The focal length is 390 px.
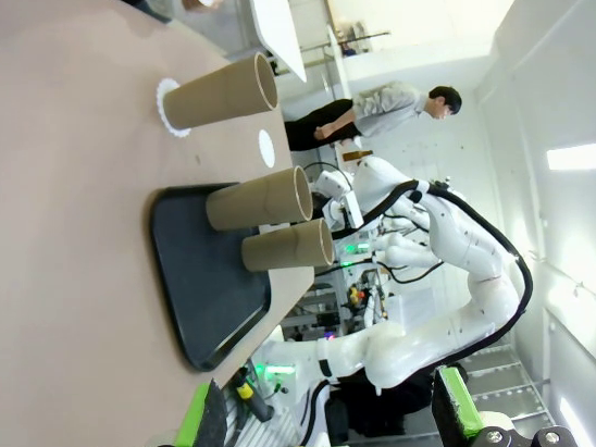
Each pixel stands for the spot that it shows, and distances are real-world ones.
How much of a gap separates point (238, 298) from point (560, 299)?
3.796 m

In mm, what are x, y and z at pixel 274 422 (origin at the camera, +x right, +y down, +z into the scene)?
(-69, 567, 1034)

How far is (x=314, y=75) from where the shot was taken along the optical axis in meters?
3.876

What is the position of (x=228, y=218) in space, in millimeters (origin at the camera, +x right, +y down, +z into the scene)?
(-109, -9, 621)

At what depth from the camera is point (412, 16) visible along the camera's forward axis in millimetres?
4480

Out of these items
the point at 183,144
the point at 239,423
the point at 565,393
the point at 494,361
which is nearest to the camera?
the point at 183,144

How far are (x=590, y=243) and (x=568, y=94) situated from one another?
1248 mm

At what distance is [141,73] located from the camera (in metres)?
0.516

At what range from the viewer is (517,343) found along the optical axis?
4.586 meters

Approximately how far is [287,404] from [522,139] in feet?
12.869

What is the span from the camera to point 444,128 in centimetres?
509.2

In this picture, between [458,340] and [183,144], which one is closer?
[183,144]

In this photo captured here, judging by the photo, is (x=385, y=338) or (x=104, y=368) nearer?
(x=104, y=368)

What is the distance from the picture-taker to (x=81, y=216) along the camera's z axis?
0.372 m

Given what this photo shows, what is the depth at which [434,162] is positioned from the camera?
5181mm

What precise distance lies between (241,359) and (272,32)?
1.127m

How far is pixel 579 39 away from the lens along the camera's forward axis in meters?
2.213

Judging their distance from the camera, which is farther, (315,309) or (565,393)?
(565,393)

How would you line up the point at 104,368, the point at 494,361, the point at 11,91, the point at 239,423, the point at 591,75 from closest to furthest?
the point at 11,91, the point at 104,368, the point at 239,423, the point at 591,75, the point at 494,361

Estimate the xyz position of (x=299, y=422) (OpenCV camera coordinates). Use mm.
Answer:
(3, 660, 1206)

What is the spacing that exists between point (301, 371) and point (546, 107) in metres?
3.393

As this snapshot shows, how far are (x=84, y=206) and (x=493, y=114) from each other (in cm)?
511.0

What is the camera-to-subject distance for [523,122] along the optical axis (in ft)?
11.988
